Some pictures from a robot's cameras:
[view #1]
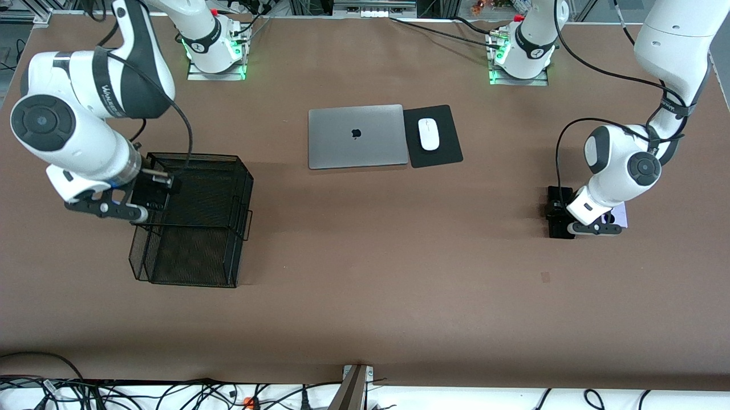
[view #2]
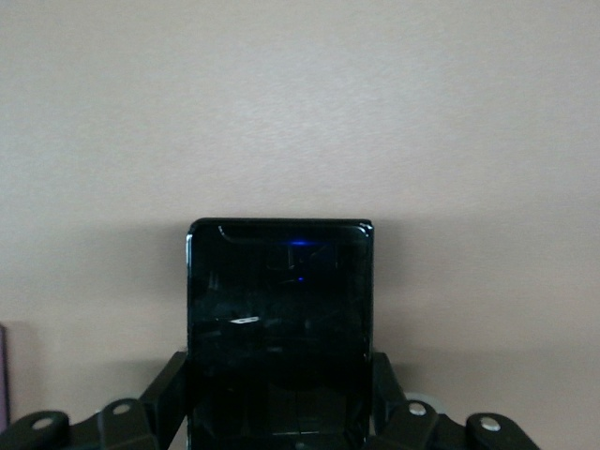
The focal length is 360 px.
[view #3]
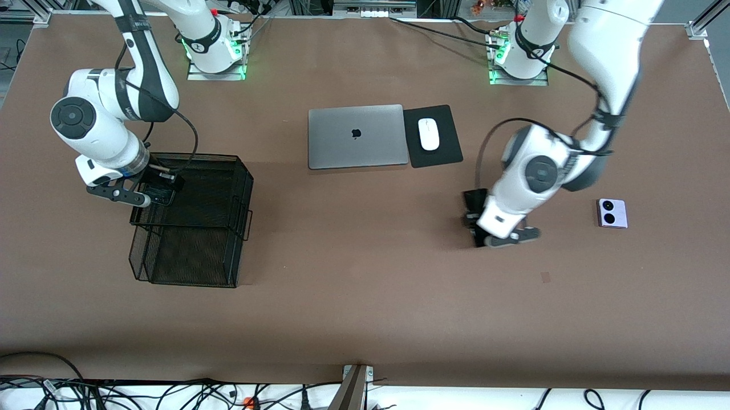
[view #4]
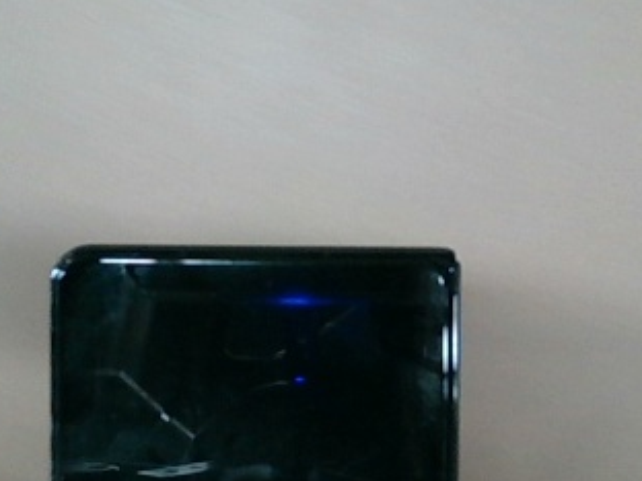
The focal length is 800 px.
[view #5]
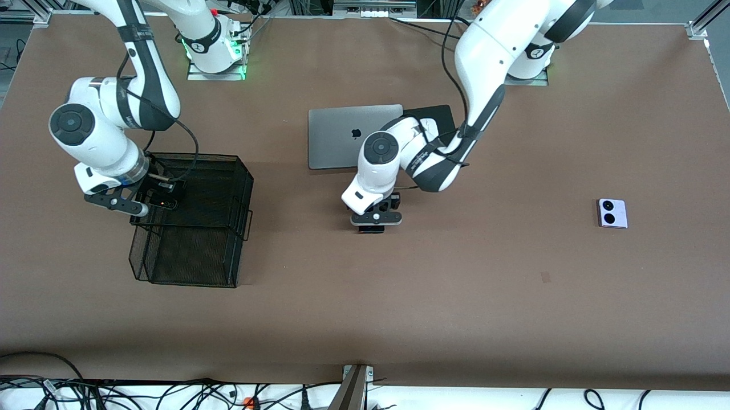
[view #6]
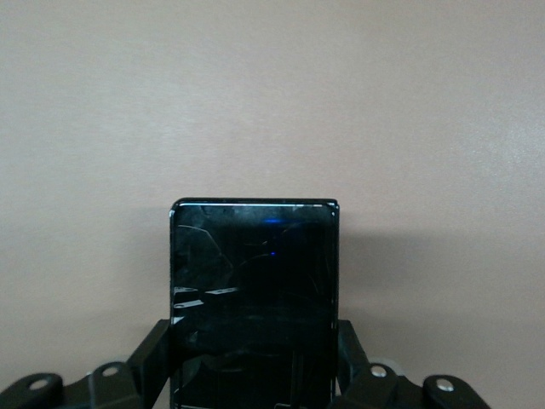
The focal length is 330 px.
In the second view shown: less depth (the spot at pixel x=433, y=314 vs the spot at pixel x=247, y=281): spot at pixel x=247, y=281
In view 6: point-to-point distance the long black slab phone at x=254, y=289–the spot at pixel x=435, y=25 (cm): 16.9
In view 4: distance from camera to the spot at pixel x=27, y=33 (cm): 20.8
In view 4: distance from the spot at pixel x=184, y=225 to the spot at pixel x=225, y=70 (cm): 4.2
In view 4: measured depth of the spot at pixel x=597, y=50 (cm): 21.4
